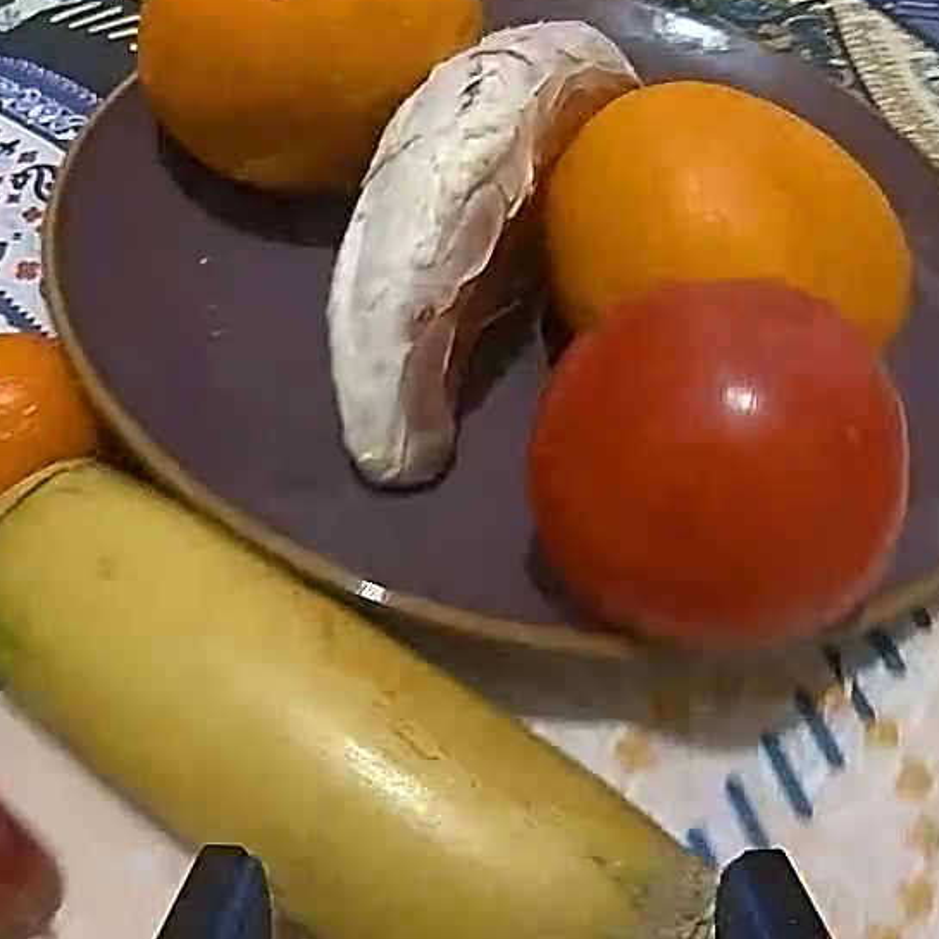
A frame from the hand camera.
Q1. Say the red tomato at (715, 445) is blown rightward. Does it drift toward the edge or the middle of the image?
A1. The edge

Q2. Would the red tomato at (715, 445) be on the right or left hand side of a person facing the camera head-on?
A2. Left

